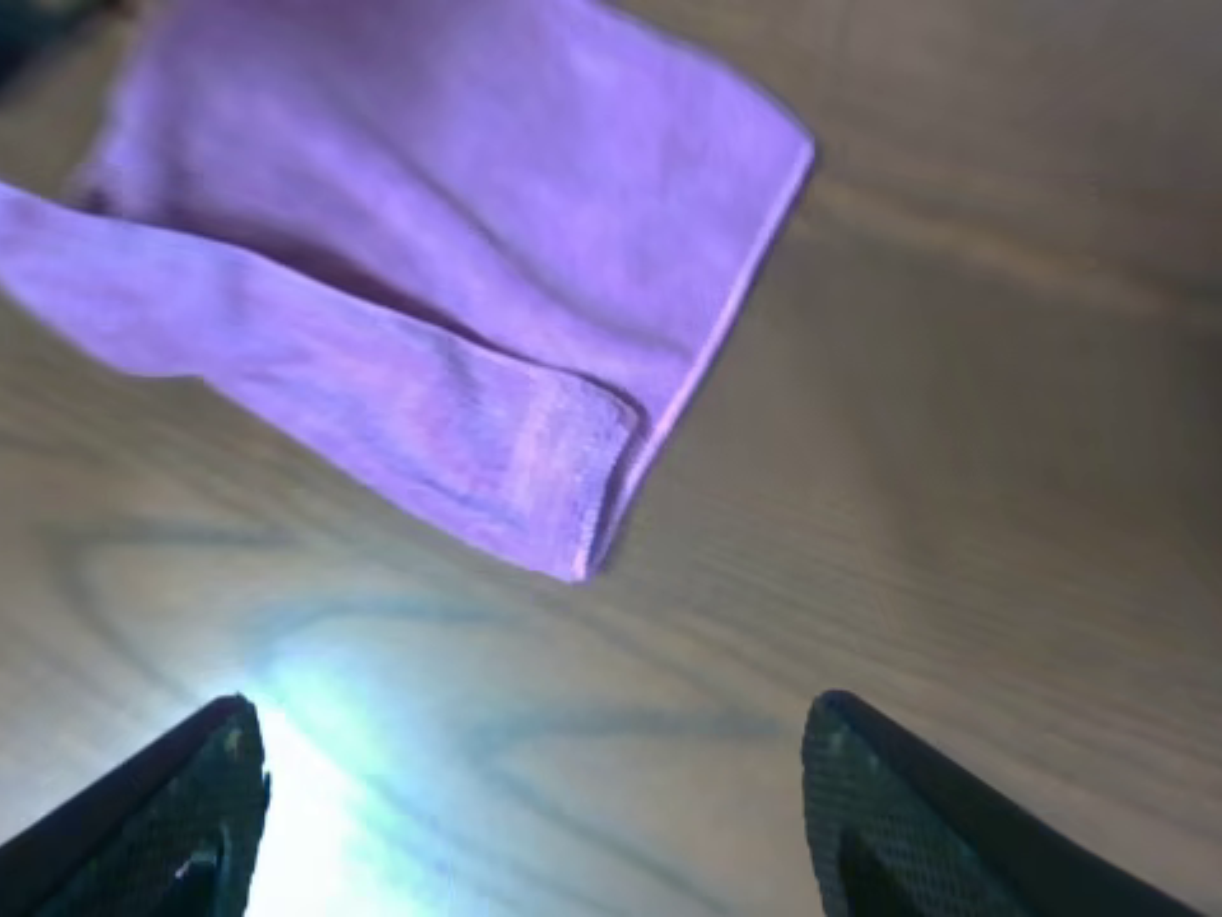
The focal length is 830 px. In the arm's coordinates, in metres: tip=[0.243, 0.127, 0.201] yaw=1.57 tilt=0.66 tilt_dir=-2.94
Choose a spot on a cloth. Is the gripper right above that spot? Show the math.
Cloth: pixel (418, 217)
Where the gripper would land: (613, 673)
Offset right in the picture ≈ -0.077 m
Offset up in the picture ≈ 0.180 m
Picture right, in the arm's axes = (cos(yaw), sin(yaw)) = (cos(1.57), sin(1.57)) = (0.001, 1.000)
Picture up, in the arm's axes = (-sin(yaw), cos(yaw)) = (-1.000, 0.001)
Move = offset right · picture right + offset up · picture up = -0.077 · (0.001, 1.000) + 0.180 · (-1.000, 0.001) = (-0.180, -0.077) m
Target = tip + move = (0.243, 0.127) + (-0.180, -0.077) = (0.063, 0.050) m
Length of the move = √((-0.180)² + (-0.077)²) = 0.196 m
Lined up (within 0.02 m)? 0.196 ≥ 0.02, so no
